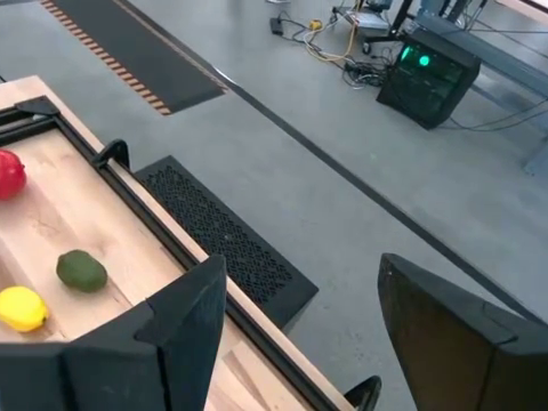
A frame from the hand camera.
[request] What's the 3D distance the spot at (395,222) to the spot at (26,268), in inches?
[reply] 71.3
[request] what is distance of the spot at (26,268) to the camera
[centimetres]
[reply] 53.4
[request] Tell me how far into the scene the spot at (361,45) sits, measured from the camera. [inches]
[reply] 132.0
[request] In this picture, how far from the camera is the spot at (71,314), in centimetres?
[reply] 50.9
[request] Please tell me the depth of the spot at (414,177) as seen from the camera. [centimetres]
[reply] 231.9
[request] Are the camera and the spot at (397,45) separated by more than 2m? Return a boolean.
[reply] True
